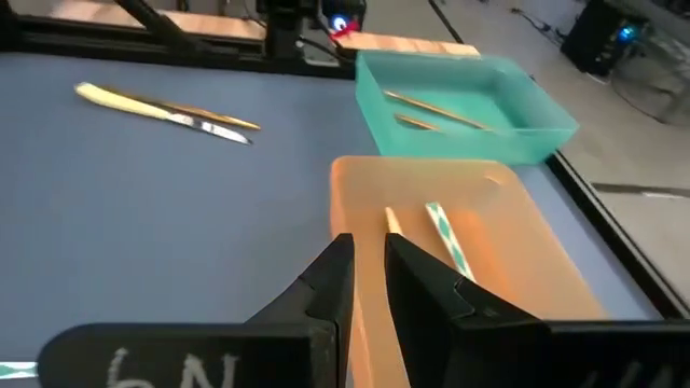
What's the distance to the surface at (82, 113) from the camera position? Approx. 16.0 in.
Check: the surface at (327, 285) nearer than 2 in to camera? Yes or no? No.
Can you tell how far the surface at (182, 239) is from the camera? Approx. 12.4 in.
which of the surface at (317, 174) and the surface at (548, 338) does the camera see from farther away The surface at (317, 174).
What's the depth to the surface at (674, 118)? Approx. 98.3 in.
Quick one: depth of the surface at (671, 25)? Approx. 98.9 in.
